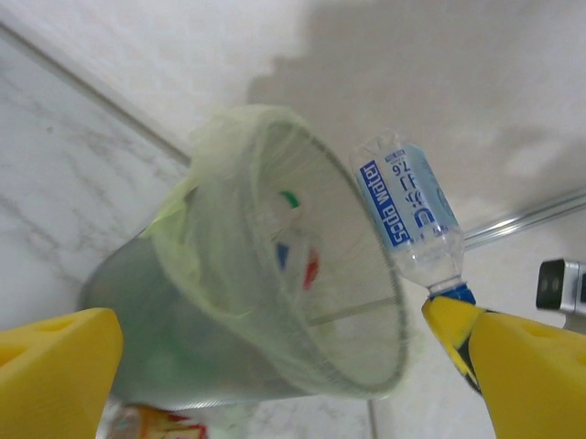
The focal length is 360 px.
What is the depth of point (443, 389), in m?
0.783
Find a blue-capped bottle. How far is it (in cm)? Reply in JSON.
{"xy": [407, 210], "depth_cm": 28.9}
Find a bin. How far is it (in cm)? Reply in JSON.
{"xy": [119, 293], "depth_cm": 34.3}
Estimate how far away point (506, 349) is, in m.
0.080
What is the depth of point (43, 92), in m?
0.468
